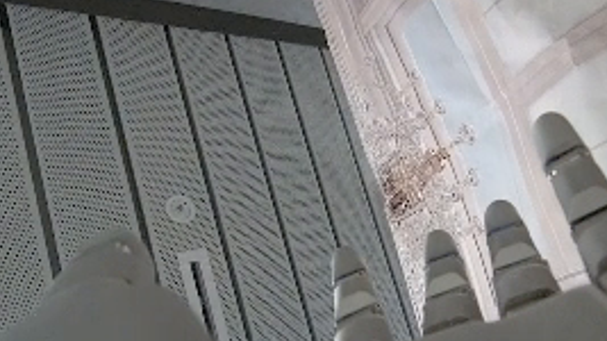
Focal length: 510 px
Query: From the camera, how far is the spot at pixel (x=269, y=14)? A rough figure will do.
Result: 1.8 metres
Query: Please determine how far apart the spot at pixel (x=267, y=287) and the spot at pixel (x=137, y=139) are. A rough figure will do.
Result: 0.5 metres
Query: Estimate the real-world distance between the spot at pixel (x=42, y=110) and the spot at pixel (x=269, y=14). A rough figure will do.
Result: 0.8 metres
Query: Could you estimate how far the spot at pixel (x=123, y=178) is from the camera? A rough figure will do.
Result: 1.3 metres
